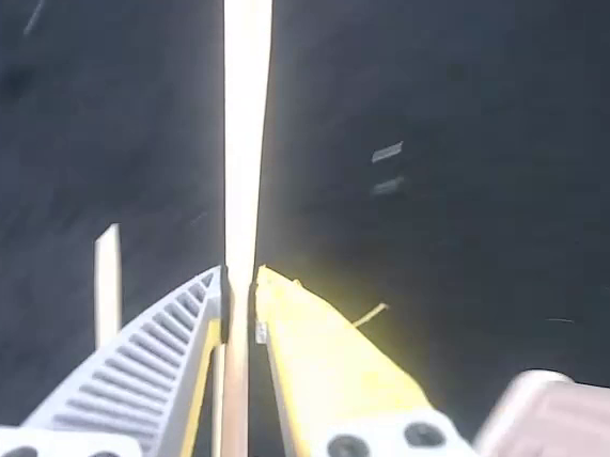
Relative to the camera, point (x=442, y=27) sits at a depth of 11.0 inches.
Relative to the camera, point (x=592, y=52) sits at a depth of 11.9 inches.
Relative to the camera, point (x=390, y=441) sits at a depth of 3.0 inches.
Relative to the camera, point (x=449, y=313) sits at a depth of 10.4 inches.
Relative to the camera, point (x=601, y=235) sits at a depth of 11.4 inches.
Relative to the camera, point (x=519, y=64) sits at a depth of 11.4 inches.
